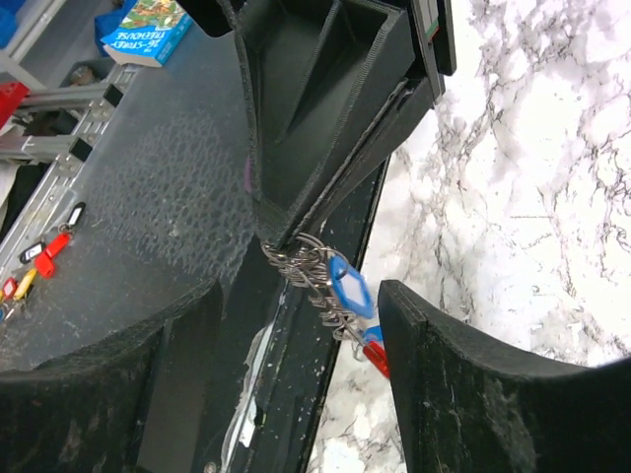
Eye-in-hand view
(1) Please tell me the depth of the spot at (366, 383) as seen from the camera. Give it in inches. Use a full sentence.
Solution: The distance between the lens and the spot at (366, 383) is 12.7 in.
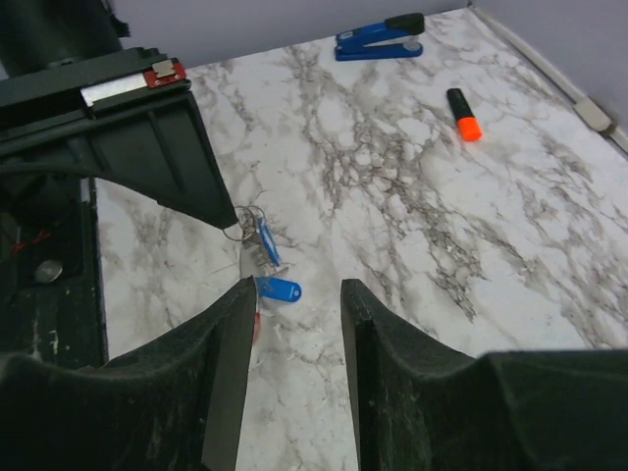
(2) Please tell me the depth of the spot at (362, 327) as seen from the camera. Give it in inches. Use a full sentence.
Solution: The distance between the lens and the spot at (362, 327) is 3.7 in.
